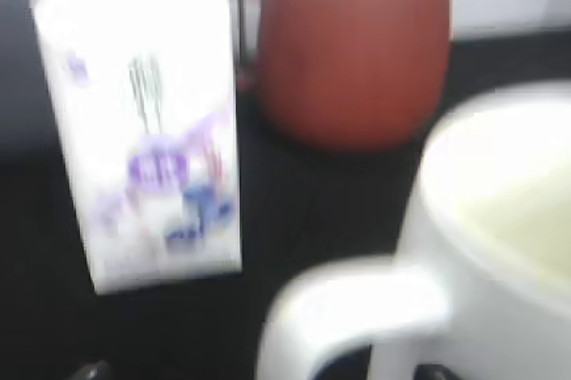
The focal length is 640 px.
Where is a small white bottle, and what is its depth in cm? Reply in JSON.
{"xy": [134, 29], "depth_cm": 17.8}
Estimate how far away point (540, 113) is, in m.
0.14
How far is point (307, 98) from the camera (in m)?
0.28
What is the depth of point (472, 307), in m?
0.11
